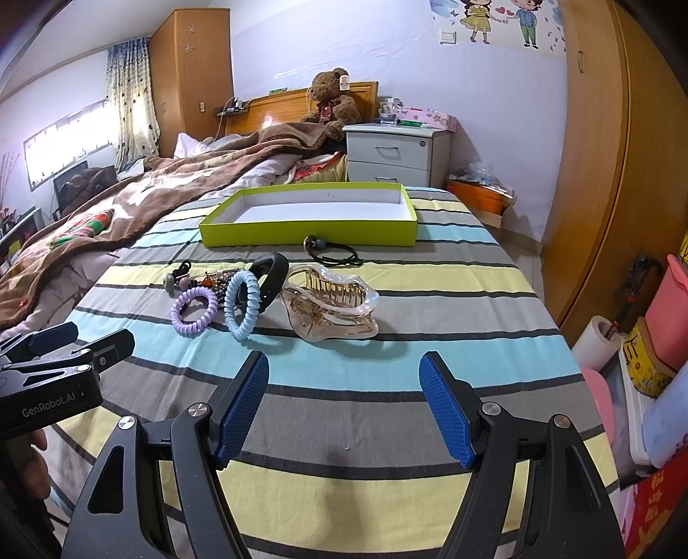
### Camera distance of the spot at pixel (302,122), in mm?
roughly 1163 millimeters

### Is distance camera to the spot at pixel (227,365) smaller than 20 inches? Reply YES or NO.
YES

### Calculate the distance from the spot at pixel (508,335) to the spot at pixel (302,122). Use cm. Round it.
roughly 137 centimeters

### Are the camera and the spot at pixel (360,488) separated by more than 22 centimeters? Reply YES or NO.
NO

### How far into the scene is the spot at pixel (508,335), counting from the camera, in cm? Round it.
roughly 19 centimeters

